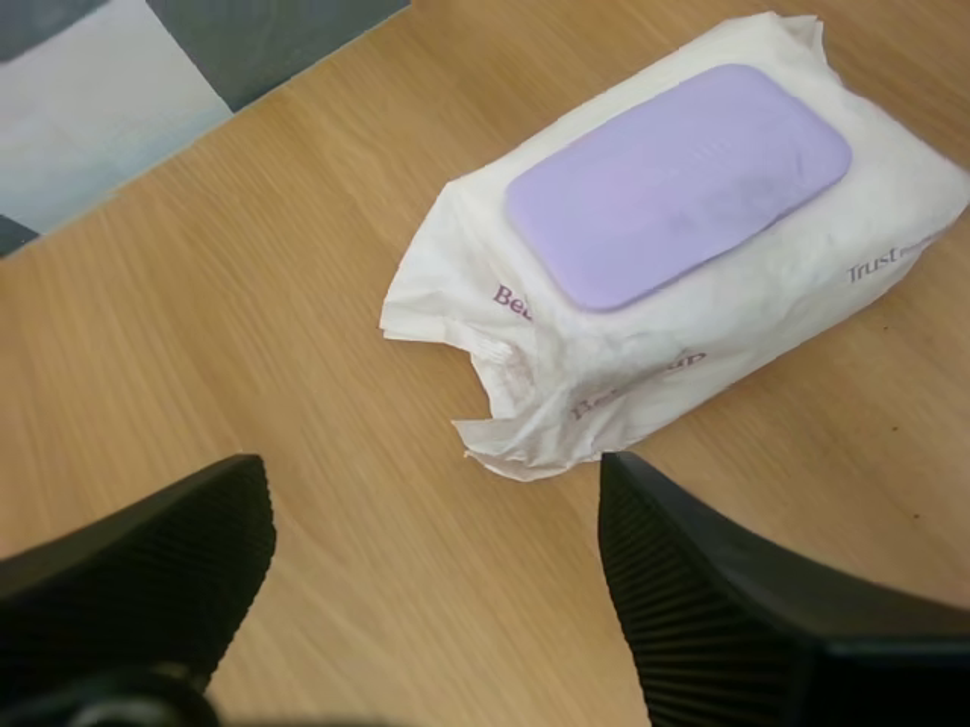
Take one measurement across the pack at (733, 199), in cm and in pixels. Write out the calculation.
Actual size ≈ 18.0 cm
Edge pixels: (470, 356), (885, 110)
Apparent size = sqrt((885 - 470)^2 + (356 - 110)^2) = 482 px
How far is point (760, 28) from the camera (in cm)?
23.4
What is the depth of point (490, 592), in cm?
23.7
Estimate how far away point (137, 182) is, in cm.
35.0
